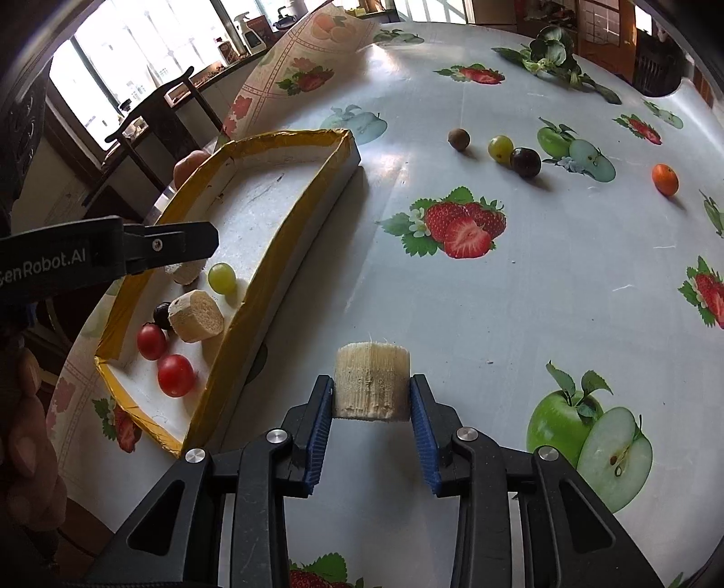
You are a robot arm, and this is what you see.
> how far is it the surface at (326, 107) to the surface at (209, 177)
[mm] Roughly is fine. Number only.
176
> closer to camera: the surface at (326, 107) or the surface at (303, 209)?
surface at (303, 209)
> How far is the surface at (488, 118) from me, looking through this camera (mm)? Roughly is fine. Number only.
222
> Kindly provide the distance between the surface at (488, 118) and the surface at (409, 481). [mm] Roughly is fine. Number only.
323
